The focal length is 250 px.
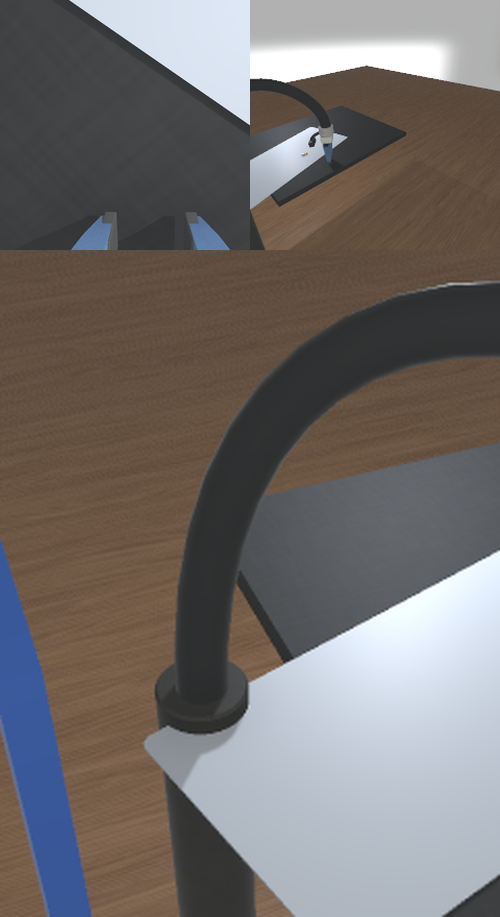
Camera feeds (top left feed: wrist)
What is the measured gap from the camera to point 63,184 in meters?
0.11

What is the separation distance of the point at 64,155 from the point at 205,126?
0.06 meters

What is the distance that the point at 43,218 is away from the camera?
4.61 inches

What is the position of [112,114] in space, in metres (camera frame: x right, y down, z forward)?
(-0.005, -0.004, 0.102)

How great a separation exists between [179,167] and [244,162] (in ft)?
0.09

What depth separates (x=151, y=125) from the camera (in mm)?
102

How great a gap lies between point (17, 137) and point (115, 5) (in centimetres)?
6.7

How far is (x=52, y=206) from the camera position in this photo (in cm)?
11.5

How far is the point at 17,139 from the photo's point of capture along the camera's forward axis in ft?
0.36

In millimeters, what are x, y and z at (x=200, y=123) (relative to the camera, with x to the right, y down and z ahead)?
(31, -1, 99)

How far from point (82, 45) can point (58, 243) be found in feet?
0.30

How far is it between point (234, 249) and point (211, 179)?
0.04m

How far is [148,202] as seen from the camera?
110mm

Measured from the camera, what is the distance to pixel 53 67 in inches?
3.97

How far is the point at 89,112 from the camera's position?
10.3 cm

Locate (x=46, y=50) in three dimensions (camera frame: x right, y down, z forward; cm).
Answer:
(-3.1, -2.9, 10.0)

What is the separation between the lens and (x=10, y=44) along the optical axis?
0.10 meters
